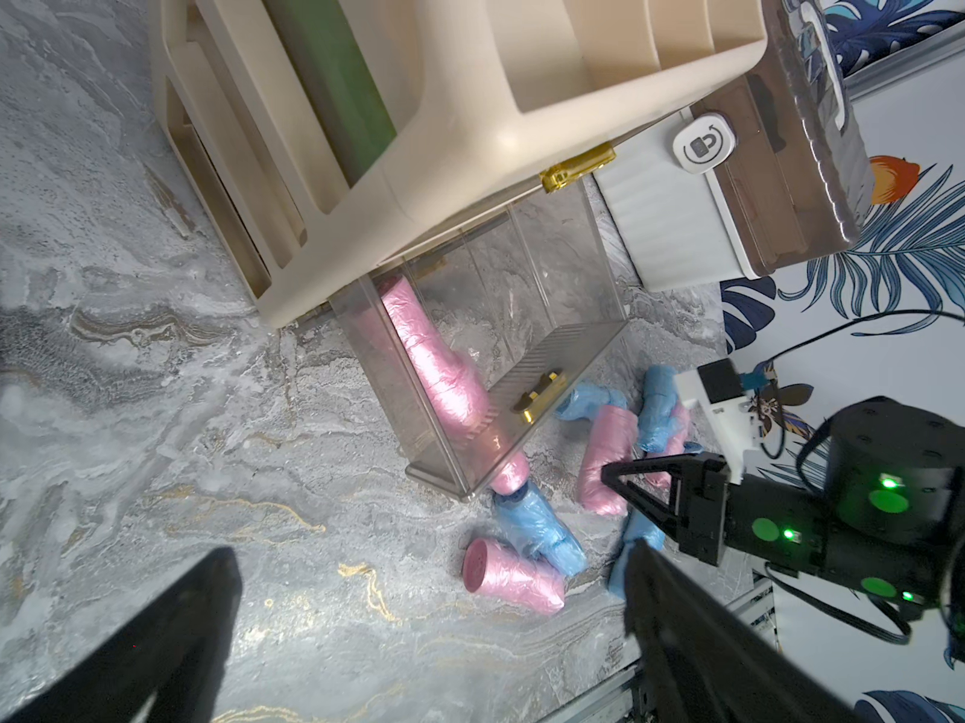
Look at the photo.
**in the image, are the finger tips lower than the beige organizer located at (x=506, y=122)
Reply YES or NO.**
YES

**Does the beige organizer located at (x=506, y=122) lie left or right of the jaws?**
right

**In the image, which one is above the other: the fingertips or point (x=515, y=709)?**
the fingertips

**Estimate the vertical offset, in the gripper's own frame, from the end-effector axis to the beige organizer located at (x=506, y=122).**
0.088 metres up

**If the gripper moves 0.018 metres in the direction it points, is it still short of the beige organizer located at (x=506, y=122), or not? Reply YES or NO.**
YES

